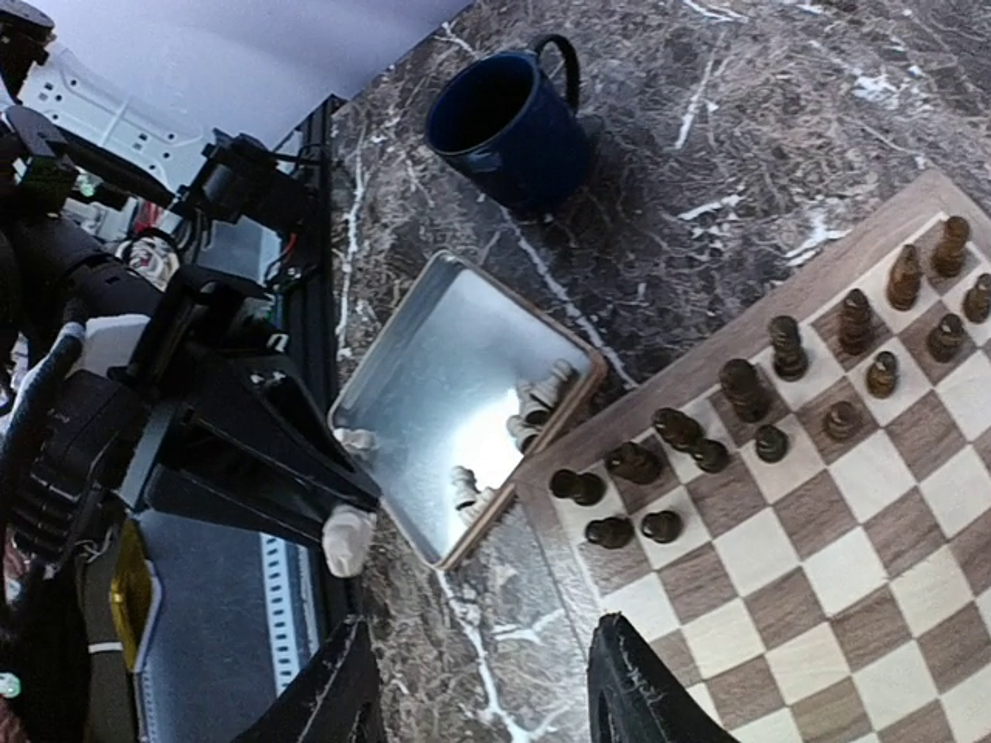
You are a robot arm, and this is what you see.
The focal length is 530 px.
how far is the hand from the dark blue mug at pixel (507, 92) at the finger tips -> About 0.341m from the dark blue mug at pixel (507, 92).
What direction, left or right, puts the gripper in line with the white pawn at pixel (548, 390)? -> Looks like right.
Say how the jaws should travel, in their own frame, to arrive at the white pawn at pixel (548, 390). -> Measured from the fingertips in the gripper's frame, the white pawn at pixel (548, 390) lies 0.038m right, 0.053m down and 0.208m forward.
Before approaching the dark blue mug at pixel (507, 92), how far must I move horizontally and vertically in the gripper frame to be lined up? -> The sideways and vertical offset from the gripper's axis to the dark blue mug at pixel (507, 92) is 0.016m right and 0.119m up.
